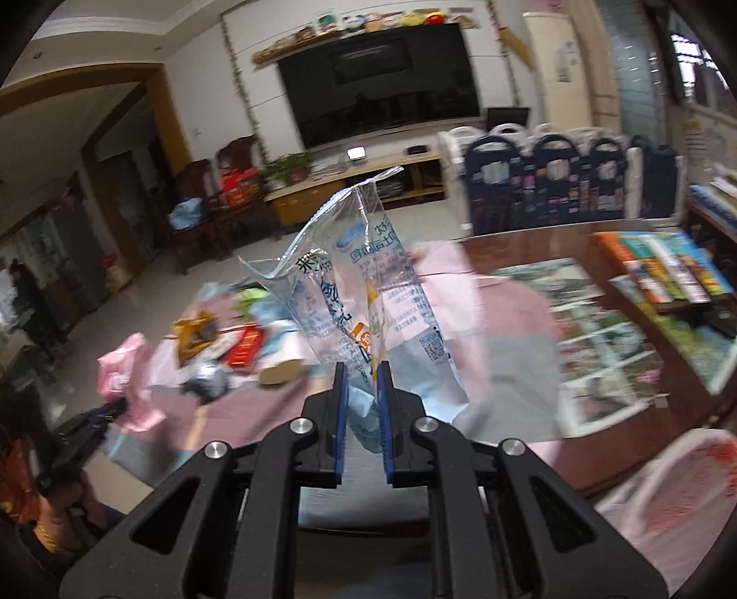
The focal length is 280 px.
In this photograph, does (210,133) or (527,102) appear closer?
(527,102)

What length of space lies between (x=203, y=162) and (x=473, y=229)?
8.808 feet

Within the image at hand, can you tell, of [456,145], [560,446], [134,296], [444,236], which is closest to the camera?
[560,446]

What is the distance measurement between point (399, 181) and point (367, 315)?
226.4cm

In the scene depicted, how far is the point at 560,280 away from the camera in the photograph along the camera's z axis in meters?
0.409

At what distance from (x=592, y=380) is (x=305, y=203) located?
230.1 cm

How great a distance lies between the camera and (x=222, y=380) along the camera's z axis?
384mm

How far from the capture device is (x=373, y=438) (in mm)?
122

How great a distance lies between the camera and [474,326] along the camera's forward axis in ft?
1.221

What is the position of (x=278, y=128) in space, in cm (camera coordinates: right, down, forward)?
(-80.9, -160.5, 223.2)

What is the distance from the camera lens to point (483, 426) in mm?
254

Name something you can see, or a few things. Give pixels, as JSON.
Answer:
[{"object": "clear printed plastic bag", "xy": [364, 286]}]

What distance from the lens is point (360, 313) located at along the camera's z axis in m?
0.129

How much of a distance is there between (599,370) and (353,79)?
8.646 feet

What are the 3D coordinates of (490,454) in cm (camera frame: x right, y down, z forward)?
(3.6, 4.4, 6.7)

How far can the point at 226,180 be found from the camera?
6.955ft

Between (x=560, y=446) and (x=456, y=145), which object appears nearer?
(x=560, y=446)

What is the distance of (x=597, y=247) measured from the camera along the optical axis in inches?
17.57
